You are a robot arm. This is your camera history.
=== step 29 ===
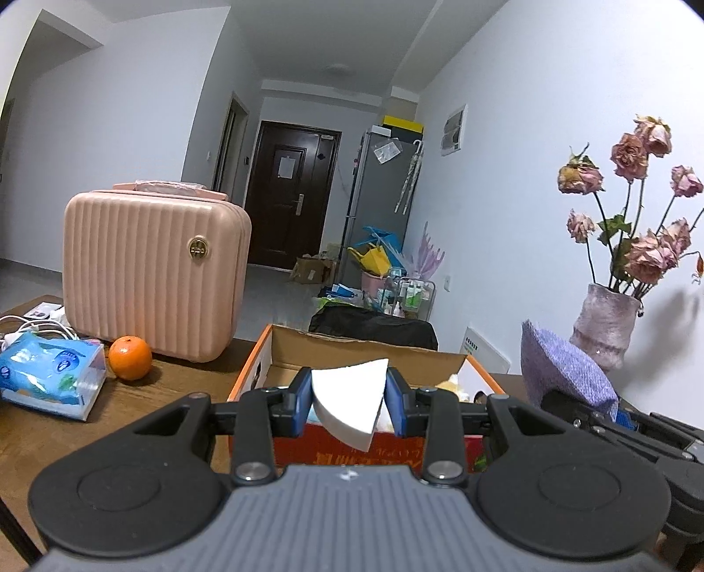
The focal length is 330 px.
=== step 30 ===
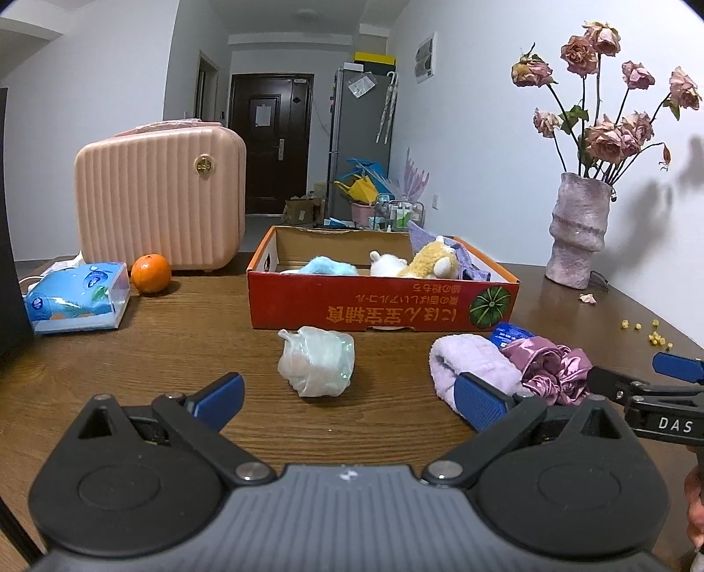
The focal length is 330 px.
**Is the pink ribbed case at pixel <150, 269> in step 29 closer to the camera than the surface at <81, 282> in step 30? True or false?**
False.

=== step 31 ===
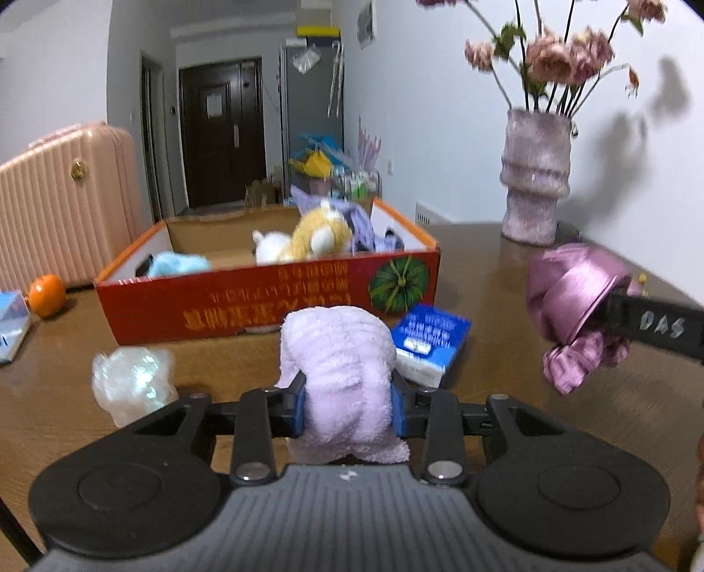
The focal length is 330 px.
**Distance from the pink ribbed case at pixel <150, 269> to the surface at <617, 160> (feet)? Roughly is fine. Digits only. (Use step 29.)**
2

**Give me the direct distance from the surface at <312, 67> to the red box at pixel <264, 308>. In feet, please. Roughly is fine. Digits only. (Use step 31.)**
10

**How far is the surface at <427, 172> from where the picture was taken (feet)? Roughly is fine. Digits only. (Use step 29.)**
8

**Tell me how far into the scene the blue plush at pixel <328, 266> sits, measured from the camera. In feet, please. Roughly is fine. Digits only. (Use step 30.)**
1

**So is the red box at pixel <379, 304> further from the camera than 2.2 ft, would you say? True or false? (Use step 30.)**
False.

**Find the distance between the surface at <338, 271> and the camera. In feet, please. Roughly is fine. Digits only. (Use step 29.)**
10

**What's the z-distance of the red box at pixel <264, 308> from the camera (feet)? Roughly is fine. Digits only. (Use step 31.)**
1

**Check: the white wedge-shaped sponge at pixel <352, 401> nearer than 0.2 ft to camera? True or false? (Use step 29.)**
False.

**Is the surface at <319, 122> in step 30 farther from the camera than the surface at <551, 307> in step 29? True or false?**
True.

